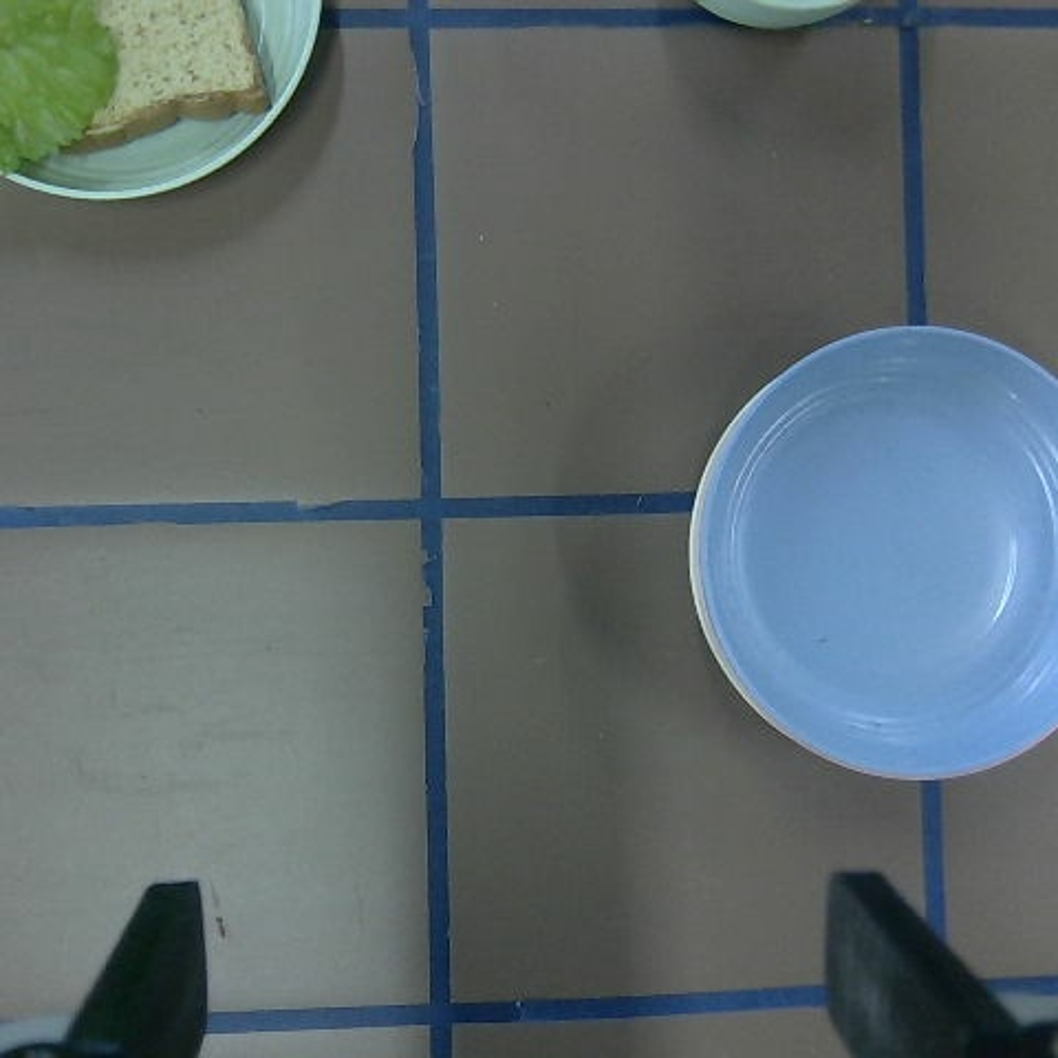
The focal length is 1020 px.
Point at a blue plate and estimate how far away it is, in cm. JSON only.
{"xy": [911, 552], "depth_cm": 49.6}
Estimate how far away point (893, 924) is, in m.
0.13
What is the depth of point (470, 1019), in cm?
48.9
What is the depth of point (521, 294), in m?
0.50
